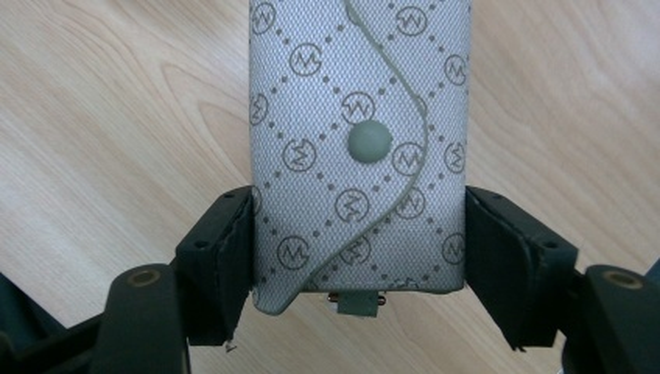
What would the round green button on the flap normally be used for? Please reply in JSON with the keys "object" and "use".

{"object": "round green button", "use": "fastening the flap shut"}

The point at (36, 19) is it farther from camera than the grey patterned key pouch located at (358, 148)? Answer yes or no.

yes

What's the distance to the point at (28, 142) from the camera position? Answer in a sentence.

As far as I can tell, the point at (28, 142) is 174 mm from the camera.

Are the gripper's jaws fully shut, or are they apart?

They are apart, with an item held between them.

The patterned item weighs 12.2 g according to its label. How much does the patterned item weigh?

12.2 g

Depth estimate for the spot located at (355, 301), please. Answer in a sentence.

The image puts the spot located at (355, 301) at a depth of 91 mm.

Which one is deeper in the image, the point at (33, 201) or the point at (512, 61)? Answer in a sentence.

When the point at (512, 61) and the point at (33, 201) are compared by camera distance, the farther is the point at (512, 61).

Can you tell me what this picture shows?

A dark two-jawed gripper holds a pale grey patterned pouch with a curved flap and a green button above a light wood-grain surface.

